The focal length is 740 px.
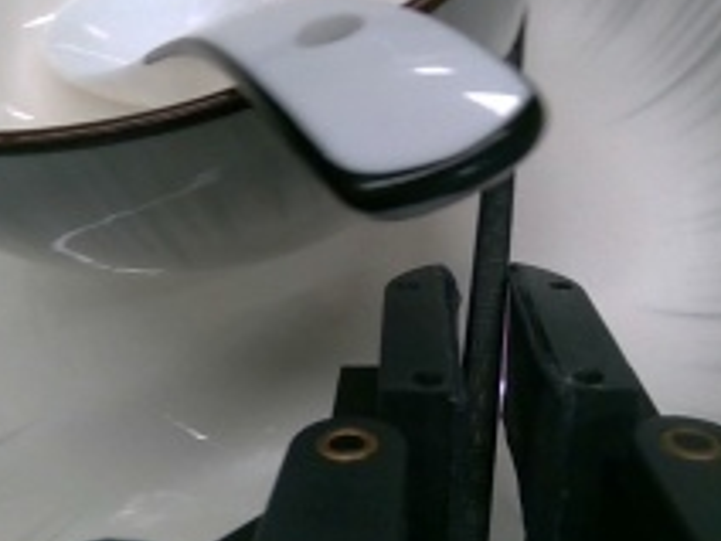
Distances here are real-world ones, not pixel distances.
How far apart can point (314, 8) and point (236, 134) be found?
0.051 ft

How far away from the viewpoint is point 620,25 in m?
0.155

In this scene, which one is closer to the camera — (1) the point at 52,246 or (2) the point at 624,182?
(1) the point at 52,246

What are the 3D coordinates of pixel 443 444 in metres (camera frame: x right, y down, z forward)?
(0.009, 0.018, 0.075)

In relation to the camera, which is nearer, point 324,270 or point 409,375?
point 409,375

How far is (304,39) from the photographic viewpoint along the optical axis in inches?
2.46

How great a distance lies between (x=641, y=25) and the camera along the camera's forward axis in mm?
152

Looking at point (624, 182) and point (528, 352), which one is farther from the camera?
point (624, 182)

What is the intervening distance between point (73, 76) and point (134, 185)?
2.56 inches

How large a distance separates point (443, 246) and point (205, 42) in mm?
78

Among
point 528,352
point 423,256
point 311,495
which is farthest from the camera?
point 423,256

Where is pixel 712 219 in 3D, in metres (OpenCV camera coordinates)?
(0.065, -0.009, 0.134)

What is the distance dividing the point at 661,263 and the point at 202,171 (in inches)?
3.58

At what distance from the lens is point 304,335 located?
137 mm

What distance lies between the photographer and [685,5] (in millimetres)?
145

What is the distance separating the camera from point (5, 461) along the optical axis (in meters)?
0.127

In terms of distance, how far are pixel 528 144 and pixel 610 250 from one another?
93mm

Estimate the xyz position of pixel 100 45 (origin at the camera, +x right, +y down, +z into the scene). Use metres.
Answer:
(-0.048, -0.041, 0.139)

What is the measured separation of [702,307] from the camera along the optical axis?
0.127 metres

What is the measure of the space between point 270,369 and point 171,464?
2.3cm

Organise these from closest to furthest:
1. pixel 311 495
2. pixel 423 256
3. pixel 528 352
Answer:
pixel 311 495 → pixel 528 352 → pixel 423 256

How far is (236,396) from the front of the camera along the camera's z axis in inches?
5.22

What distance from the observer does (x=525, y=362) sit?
0.084 meters
